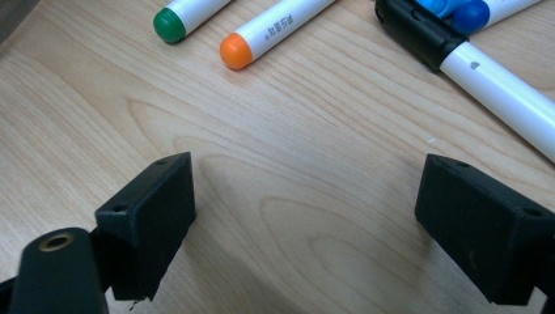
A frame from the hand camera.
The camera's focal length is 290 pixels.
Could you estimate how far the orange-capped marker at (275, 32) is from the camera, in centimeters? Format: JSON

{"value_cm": 13.0}

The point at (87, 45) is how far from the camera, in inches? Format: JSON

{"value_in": 5.6}

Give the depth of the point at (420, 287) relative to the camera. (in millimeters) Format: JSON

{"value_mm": 91}

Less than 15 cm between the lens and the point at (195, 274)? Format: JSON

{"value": true}

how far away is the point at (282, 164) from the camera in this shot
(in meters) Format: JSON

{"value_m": 0.111}

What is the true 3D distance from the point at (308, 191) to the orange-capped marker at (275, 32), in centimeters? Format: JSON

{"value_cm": 7.5}

